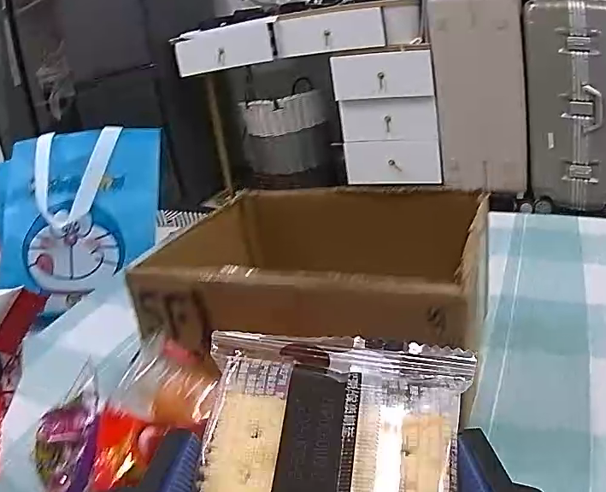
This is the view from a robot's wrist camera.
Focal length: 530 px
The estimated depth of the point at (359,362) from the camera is 0.13 metres.
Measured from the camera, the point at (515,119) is 2.02 metres away.
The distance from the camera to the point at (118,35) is 2.51 metres.
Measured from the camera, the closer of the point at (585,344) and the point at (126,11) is the point at (585,344).
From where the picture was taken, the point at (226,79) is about 2.73 metres away.
